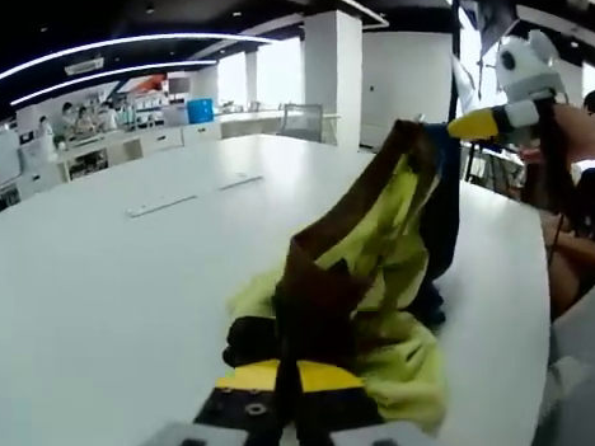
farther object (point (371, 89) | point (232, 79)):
point (232, 79)
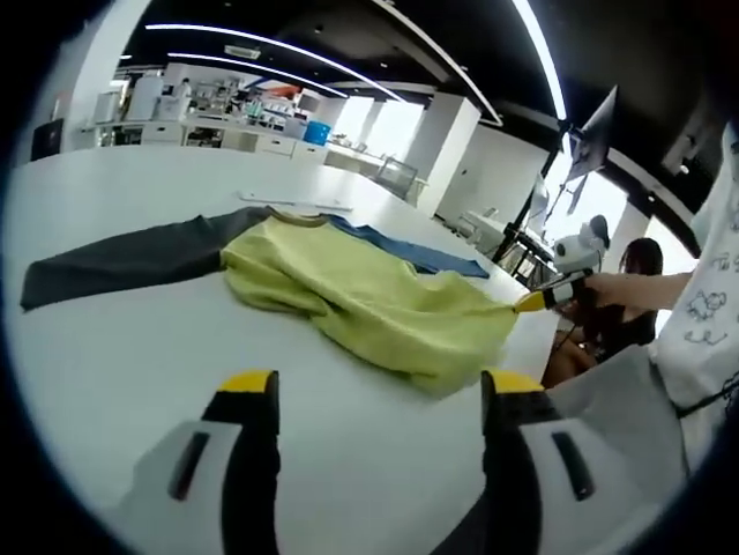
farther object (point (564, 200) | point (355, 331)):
point (564, 200)
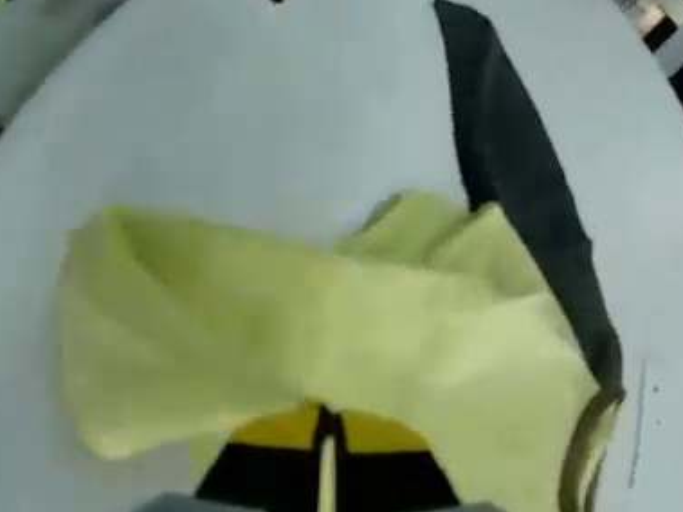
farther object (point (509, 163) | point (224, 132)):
point (509, 163)
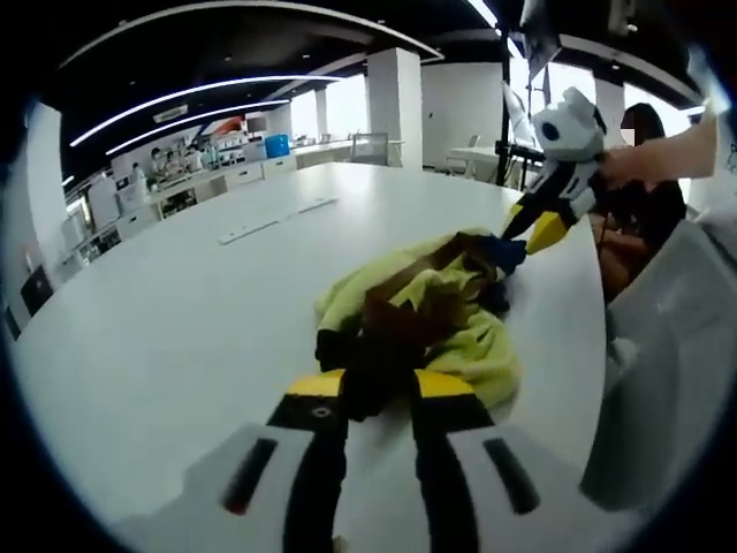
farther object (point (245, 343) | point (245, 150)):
point (245, 150)
